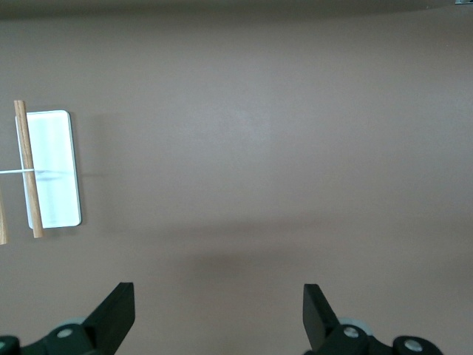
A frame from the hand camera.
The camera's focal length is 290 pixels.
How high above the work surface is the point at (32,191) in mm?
92

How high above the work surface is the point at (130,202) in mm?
0

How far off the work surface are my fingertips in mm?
437

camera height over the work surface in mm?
597

